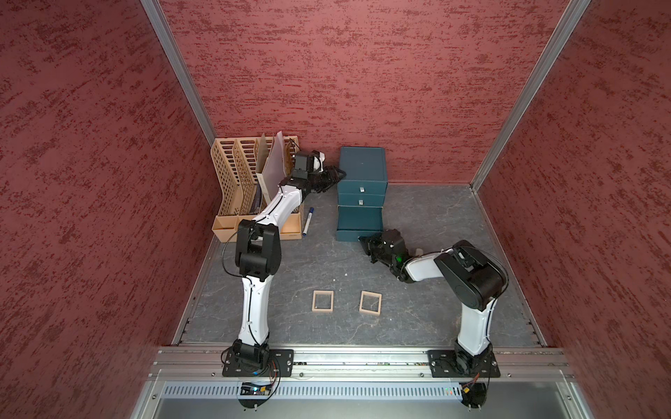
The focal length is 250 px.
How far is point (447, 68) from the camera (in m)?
0.852
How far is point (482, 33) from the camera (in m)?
0.774
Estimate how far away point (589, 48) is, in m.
0.697
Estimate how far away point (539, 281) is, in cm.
87.5
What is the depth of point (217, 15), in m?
0.741
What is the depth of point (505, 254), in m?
1.057
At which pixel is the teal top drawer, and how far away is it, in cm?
(376, 187), 96.2 cm
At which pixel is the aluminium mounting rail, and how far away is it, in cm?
(313, 365), 76.8 cm
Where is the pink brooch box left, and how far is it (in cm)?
(322, 300), 88.0 cm
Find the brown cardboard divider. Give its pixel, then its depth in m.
(261, 144), 0.995 m
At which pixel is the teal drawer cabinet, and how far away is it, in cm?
(365, 184), 96.3 cm
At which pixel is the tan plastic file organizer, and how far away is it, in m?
(235, 159), 0.991 m
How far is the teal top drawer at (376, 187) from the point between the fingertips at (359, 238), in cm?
20.7
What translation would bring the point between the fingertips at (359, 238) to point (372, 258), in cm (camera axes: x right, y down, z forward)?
4.0, 6.2, -7.5
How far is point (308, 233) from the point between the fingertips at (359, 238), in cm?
21.8
